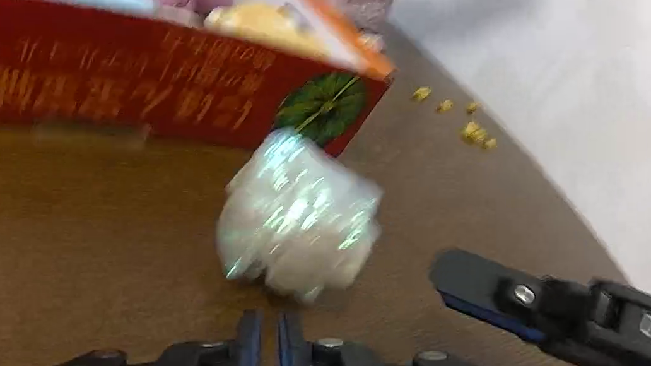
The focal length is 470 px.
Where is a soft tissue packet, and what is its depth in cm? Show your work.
Pixel: (296, 221)
Edges: (264, 275), (335, 161)
Size in the image = sqrt((335 - 264)^2 + (275 - 161)^2) = 134 px
Physical size: about 5.3 cm
Depth = focal length * physical size / size in the image = 470 * 5.3 / 134 = 18.6 cm
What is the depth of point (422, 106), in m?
0.493
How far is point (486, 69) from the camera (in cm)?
67.4
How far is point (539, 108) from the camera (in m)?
0.600
